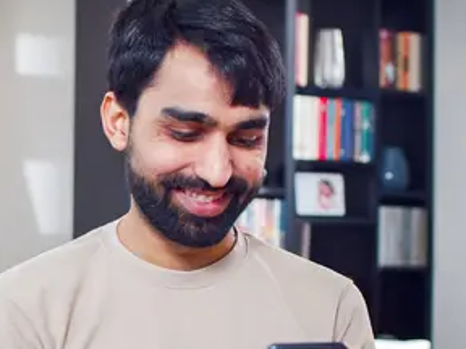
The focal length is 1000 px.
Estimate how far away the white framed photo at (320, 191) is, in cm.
384.4
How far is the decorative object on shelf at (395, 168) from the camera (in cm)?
398.0
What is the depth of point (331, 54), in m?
3.795
